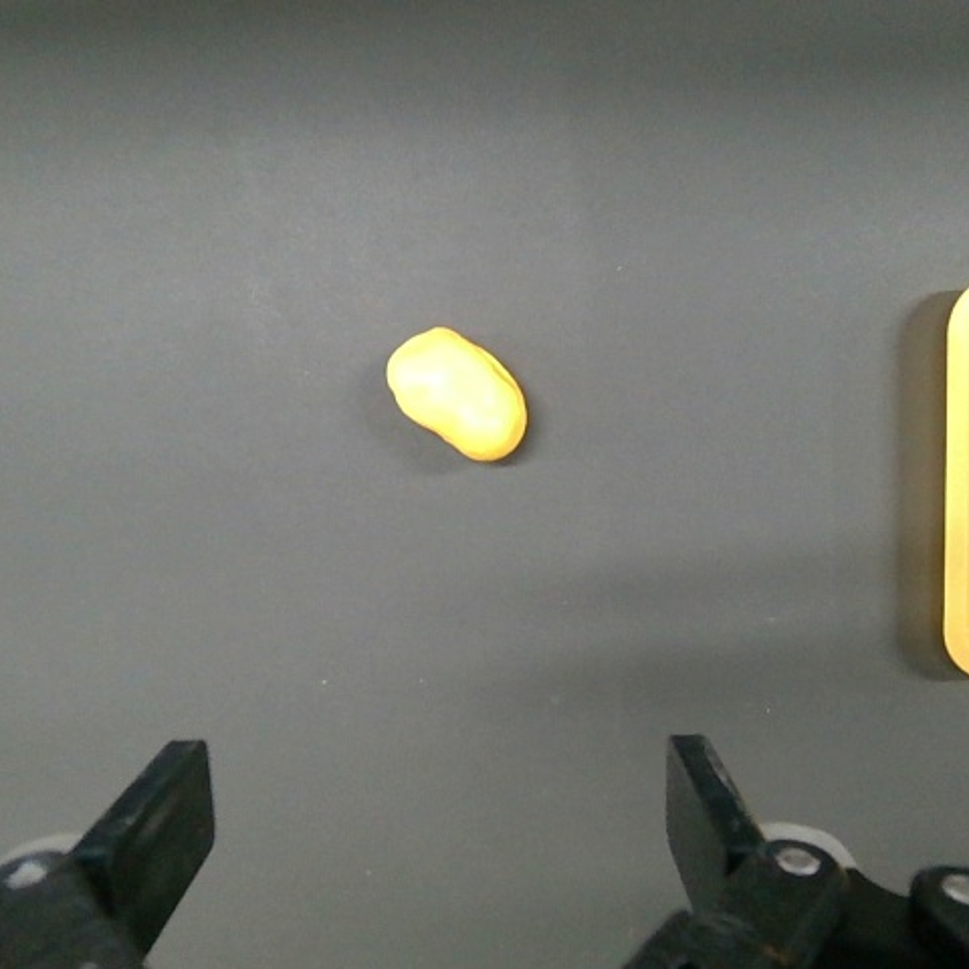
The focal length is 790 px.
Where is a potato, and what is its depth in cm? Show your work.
Position in the image: (459, 396)
Edges: (397, 350), (524, 436)
Apparent size = sqrt((524 - 397)^2 + (436 - 350)^2) = 153 px
Physical size: about 9.1 cm
Distance = focal length * physical size / apparent size = 790 * 9.1 / 153 = 47.0 cm
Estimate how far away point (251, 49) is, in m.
0.483
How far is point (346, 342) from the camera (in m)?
0.505
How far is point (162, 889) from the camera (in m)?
0.128
